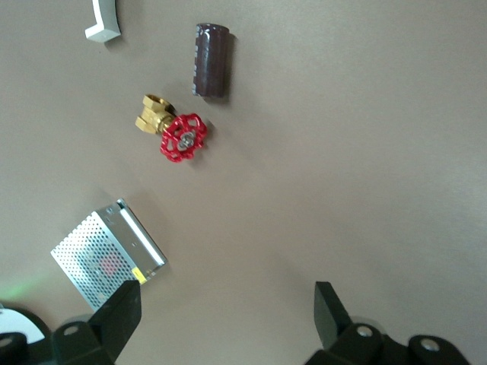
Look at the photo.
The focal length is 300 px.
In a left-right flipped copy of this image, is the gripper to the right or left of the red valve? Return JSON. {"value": "left"}
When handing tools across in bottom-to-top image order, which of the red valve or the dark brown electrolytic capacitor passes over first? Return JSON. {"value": "the red valve"}
